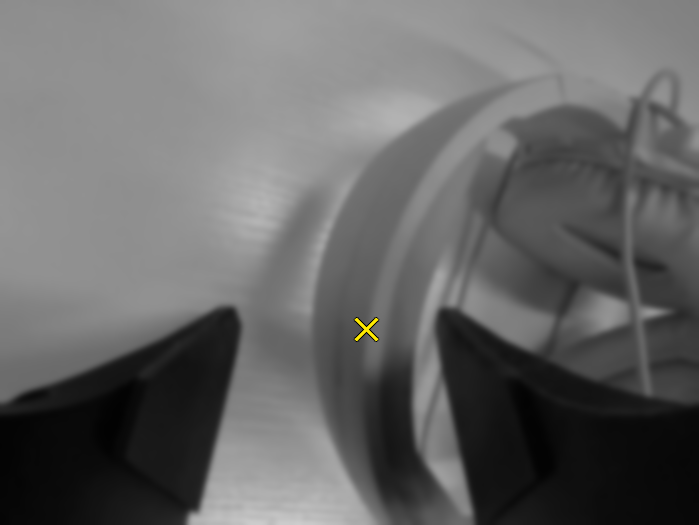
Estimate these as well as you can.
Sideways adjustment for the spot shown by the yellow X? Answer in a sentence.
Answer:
The side-to-side move that centers the gripper on the spot shown by the yellow X is 9 millimeters right.
